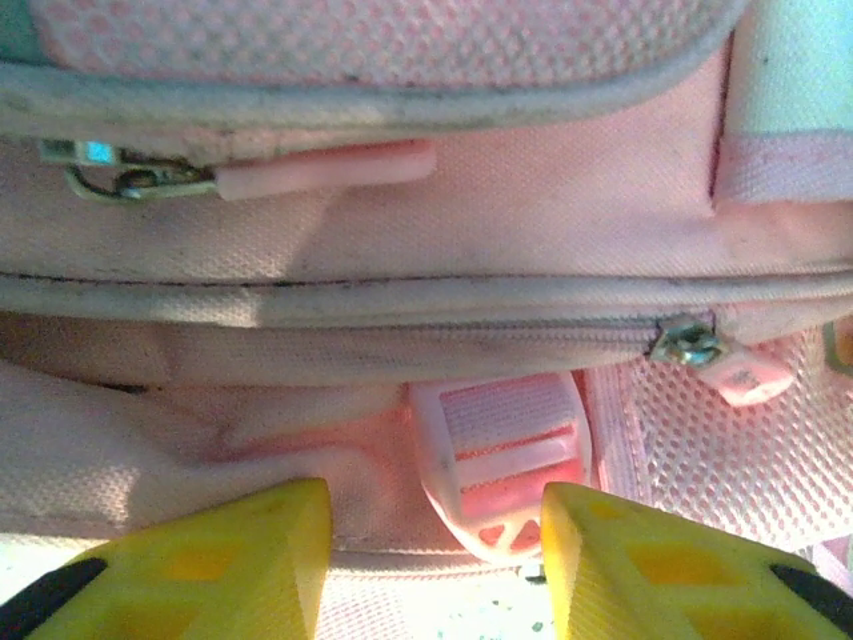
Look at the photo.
how wide the pink buckle is? No need to be exact. -> around 1 in
The pink buckle — depth? No need to be exact. -> around 3 in
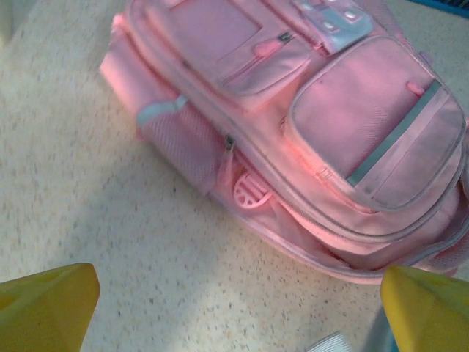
The round pink badge — depth? No need to be exact. -> around 11 in
